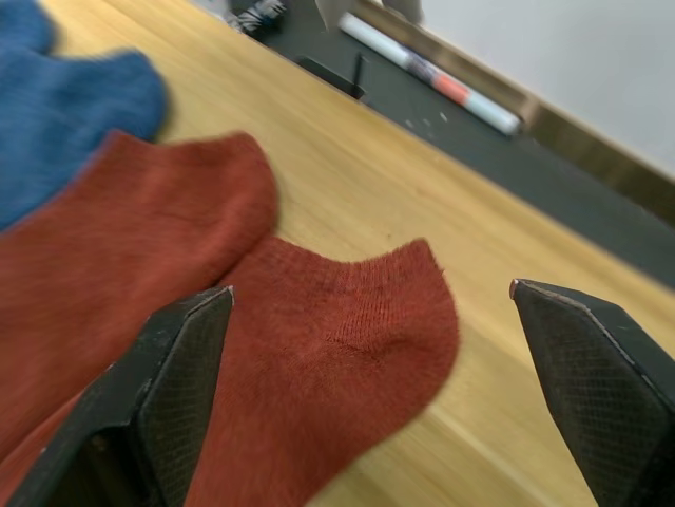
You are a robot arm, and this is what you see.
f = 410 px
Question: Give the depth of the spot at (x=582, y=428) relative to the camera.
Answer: 7.3 centimeters

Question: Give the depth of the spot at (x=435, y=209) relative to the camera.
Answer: 19.2 centimeters

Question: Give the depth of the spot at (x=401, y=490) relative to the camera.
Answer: 14.1 centimeters

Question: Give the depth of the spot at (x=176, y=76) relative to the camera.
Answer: 23.1 centimeters

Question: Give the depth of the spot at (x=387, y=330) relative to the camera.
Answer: 16.2 centimeters

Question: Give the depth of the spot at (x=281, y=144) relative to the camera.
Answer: 20.9 centimeters

